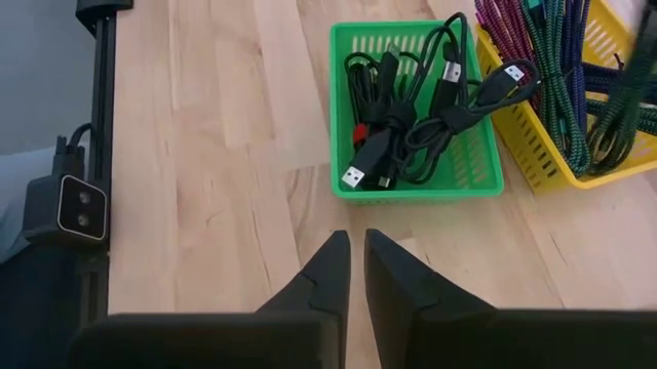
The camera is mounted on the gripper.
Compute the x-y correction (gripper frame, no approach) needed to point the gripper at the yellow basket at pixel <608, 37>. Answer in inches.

Right: 8.5 in and up: 3.0 in

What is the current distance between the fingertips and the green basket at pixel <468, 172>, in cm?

About 17.5 cm

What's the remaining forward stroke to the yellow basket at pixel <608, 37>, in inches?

About 7.7 in

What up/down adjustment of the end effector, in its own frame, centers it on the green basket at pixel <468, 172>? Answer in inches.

Down: 0.9 in

